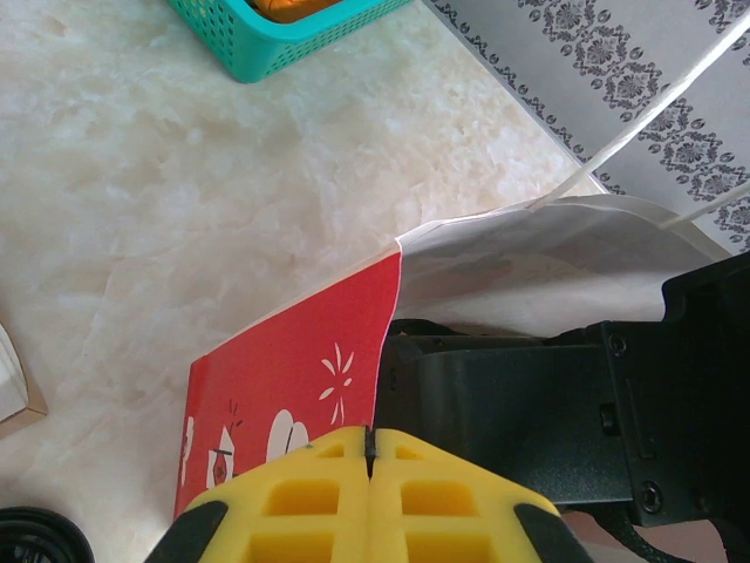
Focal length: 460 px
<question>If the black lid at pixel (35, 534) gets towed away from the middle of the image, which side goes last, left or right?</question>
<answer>right</answer>
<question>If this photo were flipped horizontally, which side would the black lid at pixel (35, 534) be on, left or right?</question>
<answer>right</answer>
